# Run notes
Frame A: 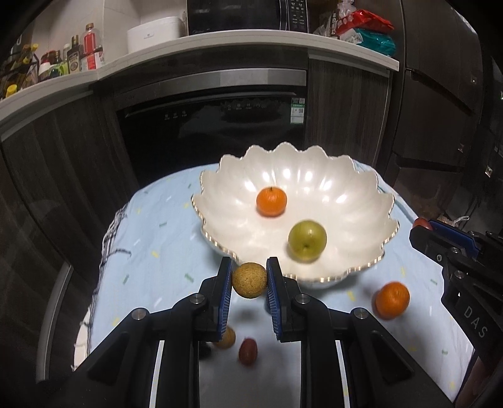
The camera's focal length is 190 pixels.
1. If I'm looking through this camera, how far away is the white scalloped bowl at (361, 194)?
About 277 mm
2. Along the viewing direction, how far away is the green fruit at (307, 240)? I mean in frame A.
About 209 mm
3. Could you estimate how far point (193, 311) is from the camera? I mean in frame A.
About 66 mm
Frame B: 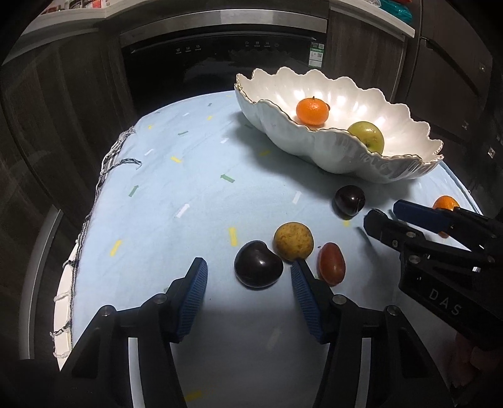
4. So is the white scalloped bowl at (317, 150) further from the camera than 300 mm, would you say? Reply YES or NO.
NO
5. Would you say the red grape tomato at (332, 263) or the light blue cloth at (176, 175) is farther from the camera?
The light blue cloth
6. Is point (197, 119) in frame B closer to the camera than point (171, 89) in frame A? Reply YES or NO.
YES
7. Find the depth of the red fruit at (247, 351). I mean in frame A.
About 147 mm
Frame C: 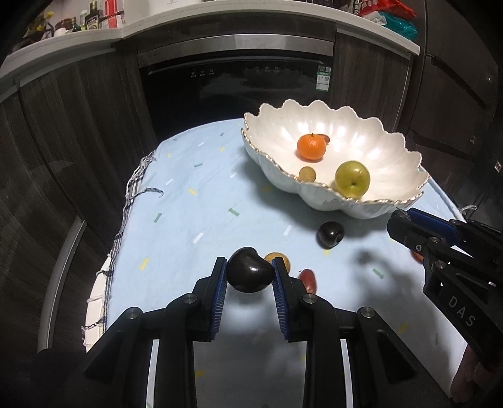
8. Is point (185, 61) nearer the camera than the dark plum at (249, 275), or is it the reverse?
The dark plum at (249, 275)
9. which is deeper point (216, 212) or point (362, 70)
Point (362, 70)
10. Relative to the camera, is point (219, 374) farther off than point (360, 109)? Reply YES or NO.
NO
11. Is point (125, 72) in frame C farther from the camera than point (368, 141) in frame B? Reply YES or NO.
YES
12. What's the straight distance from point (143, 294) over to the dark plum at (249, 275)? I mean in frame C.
About 121 mm
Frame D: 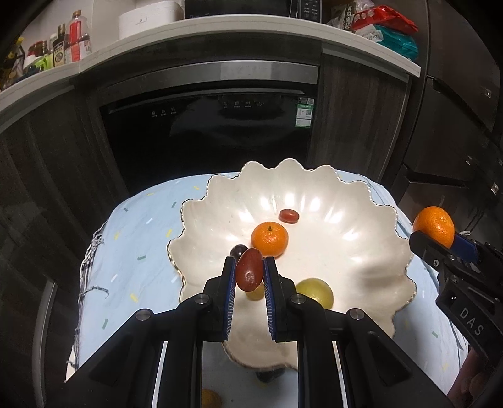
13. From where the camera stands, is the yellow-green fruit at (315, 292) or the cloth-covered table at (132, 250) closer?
The yellow-green fruit
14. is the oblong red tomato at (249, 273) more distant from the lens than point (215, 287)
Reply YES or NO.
YES
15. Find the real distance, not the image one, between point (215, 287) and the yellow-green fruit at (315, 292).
About 113 mm
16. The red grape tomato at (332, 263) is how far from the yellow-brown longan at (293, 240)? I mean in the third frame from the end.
About 29 mm
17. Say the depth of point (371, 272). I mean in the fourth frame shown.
About 203 mm
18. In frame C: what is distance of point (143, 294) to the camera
About 154 mm
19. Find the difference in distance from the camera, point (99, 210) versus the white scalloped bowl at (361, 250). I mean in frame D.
About 220 mm
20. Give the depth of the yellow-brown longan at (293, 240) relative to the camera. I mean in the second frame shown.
About 116 mm
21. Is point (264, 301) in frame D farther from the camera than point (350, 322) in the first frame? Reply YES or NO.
YES
